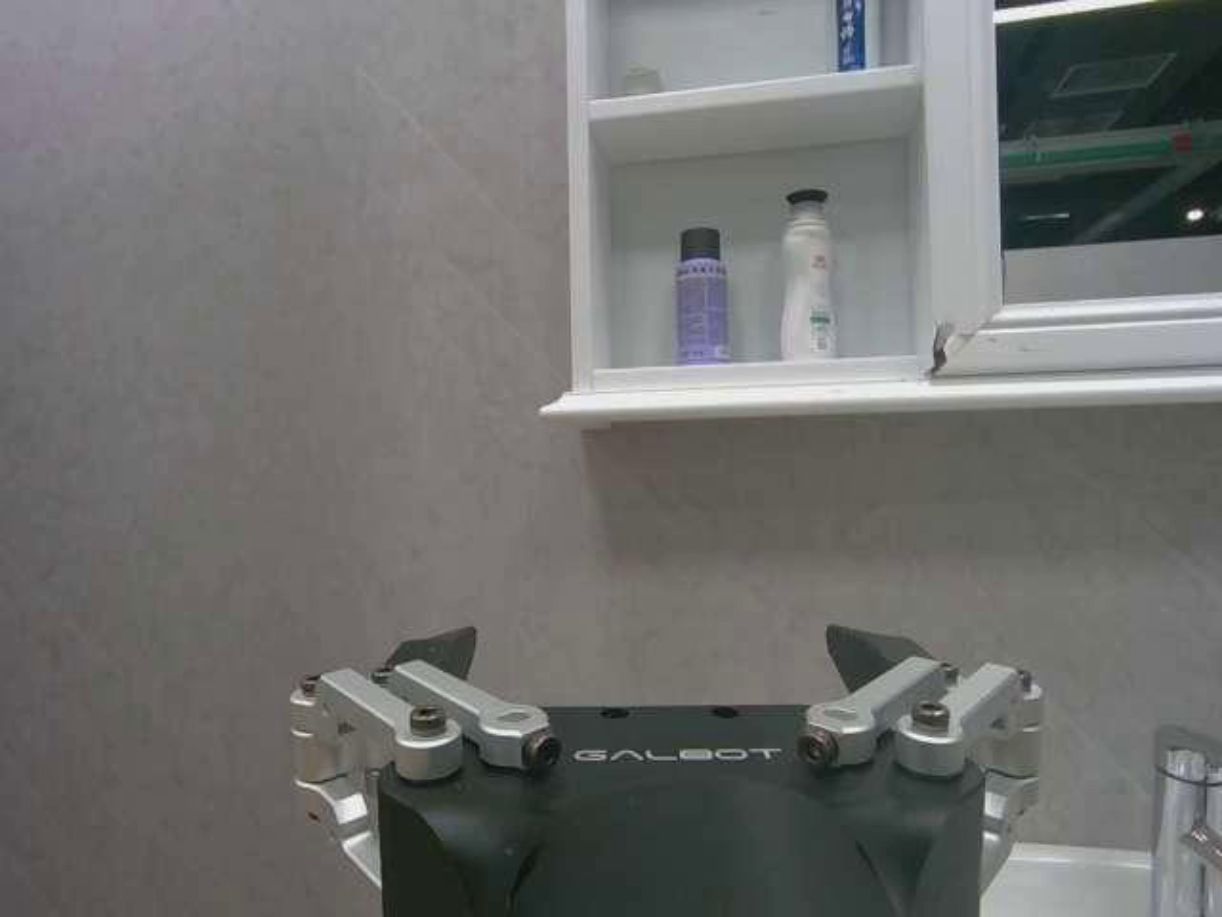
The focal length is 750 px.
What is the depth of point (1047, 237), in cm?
56.0
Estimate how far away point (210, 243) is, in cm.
79.5
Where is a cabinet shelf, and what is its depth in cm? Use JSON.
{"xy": [764, 394], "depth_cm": 56.2}
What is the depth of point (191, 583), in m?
0.801
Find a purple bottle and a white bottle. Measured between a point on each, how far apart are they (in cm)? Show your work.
Purple bottle: pixel (699, 298), depth ~ 62.1 cm
White bottle: pixel (808, 281), depth ~ 61.0 cm
Offset across the image ~ 8.9 cm
Depth offset = 62.1 - 61.0 = 1.1 cm
Distance = sqrt(offset across the image**2 + depth offset**2) = sqrt(8.9**2 + 1.1**2) = 9.0 cm
